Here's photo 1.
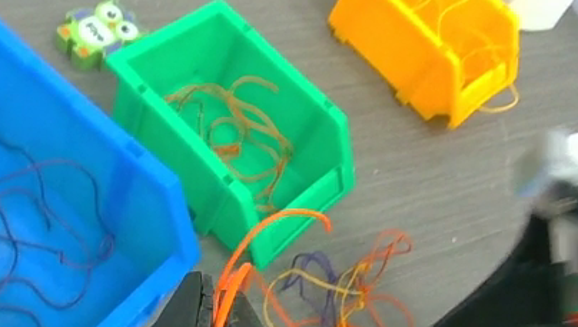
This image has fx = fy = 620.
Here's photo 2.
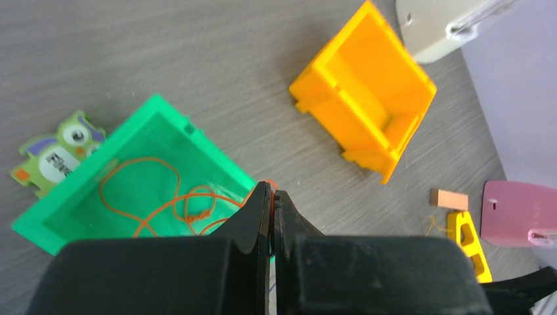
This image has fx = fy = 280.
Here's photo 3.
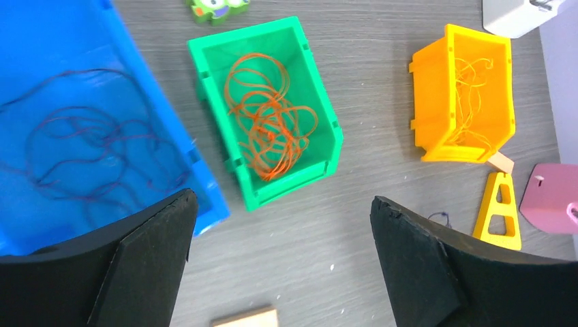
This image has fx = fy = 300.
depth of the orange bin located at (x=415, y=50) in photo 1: 59.1 cm.
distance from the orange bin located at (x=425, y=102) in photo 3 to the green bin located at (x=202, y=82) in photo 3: 31.9 cm.
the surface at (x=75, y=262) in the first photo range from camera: 41.5 cm.
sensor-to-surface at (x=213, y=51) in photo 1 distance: 51.6 cm.
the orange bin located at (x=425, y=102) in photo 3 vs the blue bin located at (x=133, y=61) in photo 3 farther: The orange bin.
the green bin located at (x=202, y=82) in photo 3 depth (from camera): 27.8 cm.
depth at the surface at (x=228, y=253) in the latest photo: 35.0 cm.
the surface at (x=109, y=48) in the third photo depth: 31.2 cm.
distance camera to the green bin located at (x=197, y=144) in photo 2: 21.6 cm.
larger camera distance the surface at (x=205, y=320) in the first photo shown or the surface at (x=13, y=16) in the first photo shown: The surface at (x=13, y=16) in the first photo shown.
